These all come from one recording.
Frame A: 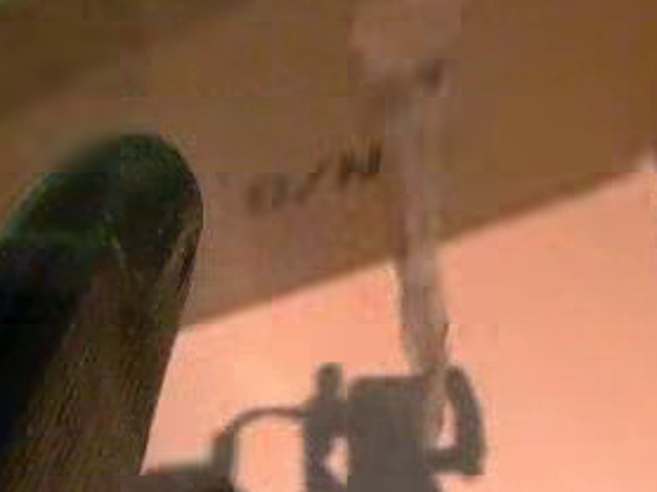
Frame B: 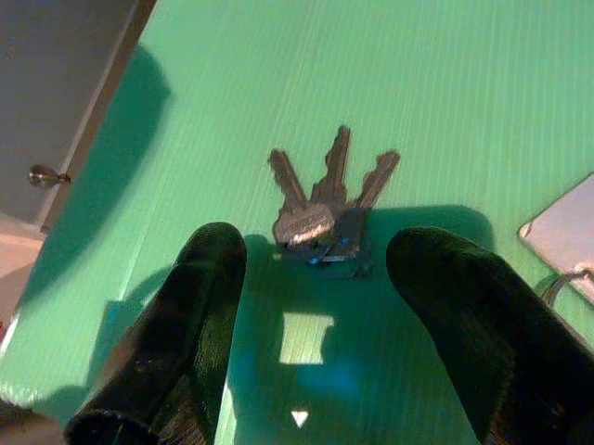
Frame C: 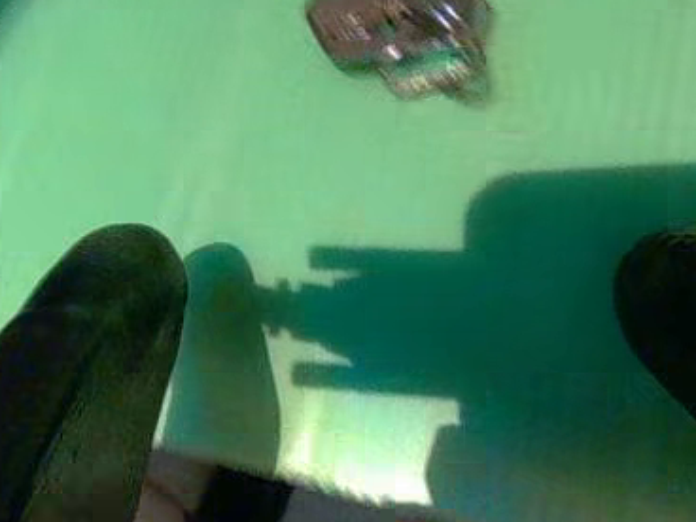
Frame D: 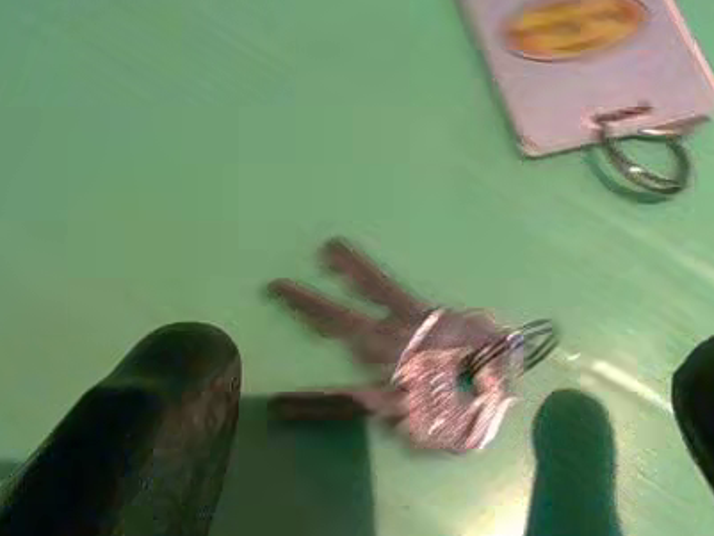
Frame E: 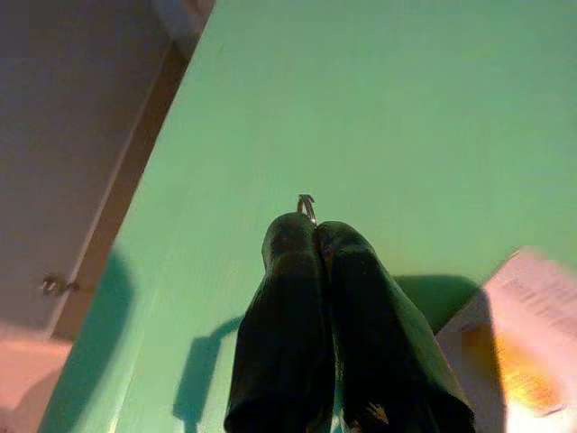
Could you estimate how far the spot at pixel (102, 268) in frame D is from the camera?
The camera sees the spot at pixel (102, 268) in frame D at a depth of 14.3 centimetres.
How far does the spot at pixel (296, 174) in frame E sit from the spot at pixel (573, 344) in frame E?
The distance separating the spot at pixel (573, 344) in frame E and the spot at pixel (296, 174) in frame E is roughly 14.1 centimetres.
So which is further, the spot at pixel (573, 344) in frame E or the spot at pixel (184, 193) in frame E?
Between the spot at pixel (573, 344) in frame E and the spot at pixel (184, 193) in frame E, the greater distance from the camera belongs to the spot at pixel (184, 193) in frame E.
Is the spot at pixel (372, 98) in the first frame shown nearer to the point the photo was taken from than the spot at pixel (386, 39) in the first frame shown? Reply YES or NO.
NO
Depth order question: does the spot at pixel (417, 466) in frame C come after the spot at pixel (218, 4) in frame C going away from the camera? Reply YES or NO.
NO
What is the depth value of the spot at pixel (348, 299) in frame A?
The spot at pixel (348, 299) in frame A sits 73.6 centimetres from the camera.
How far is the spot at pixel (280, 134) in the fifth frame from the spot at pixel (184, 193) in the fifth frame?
The spot at pixel (184, 193) in the fifth frame lies at a distance from the spot at pixel (280, 134) in the fifth frame of about 6.8 centimetres.
